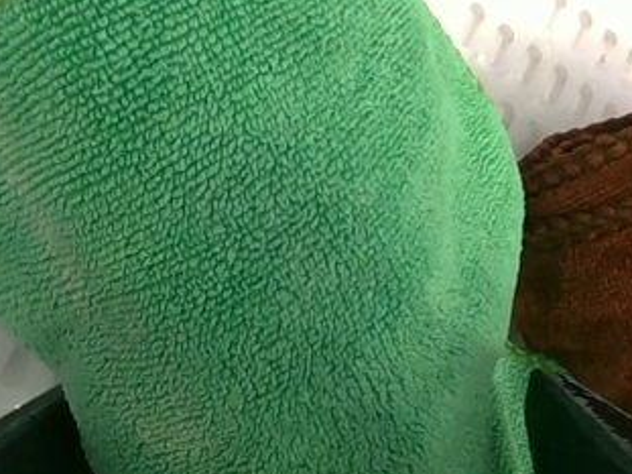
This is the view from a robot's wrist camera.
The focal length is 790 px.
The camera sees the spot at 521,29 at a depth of 0.191 m.
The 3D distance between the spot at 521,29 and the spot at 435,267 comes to 0.105 m.
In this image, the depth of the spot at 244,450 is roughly 0.104 m.
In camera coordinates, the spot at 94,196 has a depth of 0.092 m.
